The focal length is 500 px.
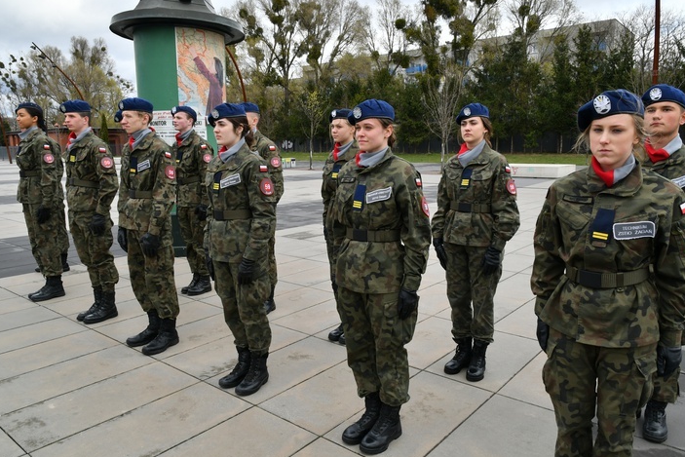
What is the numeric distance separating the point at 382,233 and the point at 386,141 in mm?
617

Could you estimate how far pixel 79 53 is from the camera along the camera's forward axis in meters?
60.1

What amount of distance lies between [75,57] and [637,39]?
5779 cm

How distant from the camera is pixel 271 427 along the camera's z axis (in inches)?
133

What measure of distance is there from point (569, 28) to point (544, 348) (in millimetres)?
51072

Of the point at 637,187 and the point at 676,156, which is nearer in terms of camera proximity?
the point at 637,187

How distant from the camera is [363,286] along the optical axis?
3.07 meters

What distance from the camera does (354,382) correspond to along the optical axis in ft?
13.2

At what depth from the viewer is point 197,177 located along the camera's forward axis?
6719mm

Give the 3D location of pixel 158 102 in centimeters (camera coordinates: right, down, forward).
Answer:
(-296, -202, 807)

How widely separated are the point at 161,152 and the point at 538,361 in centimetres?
395

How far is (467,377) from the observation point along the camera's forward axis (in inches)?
158

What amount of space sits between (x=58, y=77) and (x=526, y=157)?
1942 inches

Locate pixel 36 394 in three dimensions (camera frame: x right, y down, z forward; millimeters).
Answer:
(-2368, 1283, 3902)

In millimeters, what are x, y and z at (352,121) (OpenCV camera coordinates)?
(64, -699, 3249)

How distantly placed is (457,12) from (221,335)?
42.6 metres

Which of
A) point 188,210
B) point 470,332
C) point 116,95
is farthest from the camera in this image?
point 116,95

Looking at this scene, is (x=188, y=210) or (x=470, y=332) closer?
(x=470, y=332)

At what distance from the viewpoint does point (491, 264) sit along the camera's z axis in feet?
12.6

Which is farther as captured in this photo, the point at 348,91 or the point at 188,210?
the point at 348,91

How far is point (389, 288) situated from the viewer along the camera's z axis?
3.07m

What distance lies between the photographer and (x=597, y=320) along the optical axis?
2.28 m

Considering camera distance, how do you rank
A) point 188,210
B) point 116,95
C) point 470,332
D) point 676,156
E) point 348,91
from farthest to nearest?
1. point 116,95
2. point 348,91
3. point 188,210
4. point 470,332
5. point 676,156
